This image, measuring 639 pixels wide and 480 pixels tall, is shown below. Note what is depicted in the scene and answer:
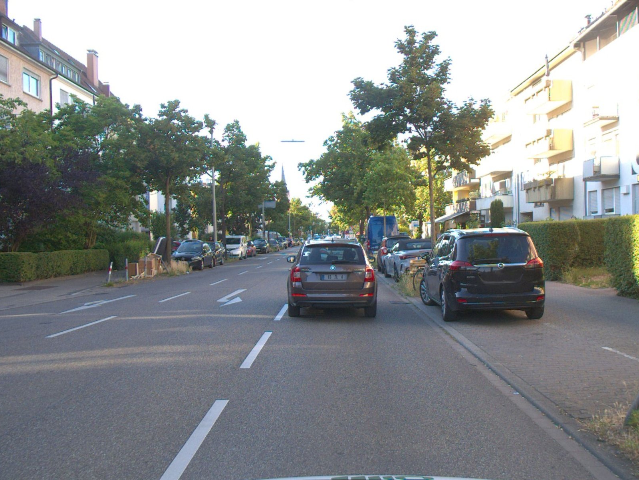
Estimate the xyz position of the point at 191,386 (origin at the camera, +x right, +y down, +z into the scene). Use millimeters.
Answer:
(-1305, 1418, 6634)

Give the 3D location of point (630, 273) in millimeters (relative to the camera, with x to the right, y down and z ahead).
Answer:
(6862, 702, 13941)

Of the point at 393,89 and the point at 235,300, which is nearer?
the point at 235,300

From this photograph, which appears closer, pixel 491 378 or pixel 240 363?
pixel 491 378

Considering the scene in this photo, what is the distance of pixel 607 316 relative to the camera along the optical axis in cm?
1139

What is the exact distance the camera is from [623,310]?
39.7 feet

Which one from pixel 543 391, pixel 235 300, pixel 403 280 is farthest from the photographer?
pixel 403 280

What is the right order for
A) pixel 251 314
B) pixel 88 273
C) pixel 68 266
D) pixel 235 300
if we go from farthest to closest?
pixel 88 273 → pixel 68 266 → pixel 235 300 → pixel 251 314

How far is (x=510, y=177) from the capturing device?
5081 cm

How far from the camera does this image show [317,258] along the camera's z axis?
11849mm

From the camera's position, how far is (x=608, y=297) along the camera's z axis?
14.5 m

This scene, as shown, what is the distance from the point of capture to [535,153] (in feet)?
132

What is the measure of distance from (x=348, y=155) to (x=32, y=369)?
44.7 meters

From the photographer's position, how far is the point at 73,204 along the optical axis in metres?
25.1

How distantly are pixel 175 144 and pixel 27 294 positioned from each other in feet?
43.7

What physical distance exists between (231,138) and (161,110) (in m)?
16.0

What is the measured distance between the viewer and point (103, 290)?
893 inches

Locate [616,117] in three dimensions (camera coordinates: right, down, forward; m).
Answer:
(14.87, -5.85, 31.58)

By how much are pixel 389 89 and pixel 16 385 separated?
1334cm

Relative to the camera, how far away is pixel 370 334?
10.2 meters

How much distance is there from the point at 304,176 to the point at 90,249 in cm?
2326

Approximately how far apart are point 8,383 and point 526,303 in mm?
7964
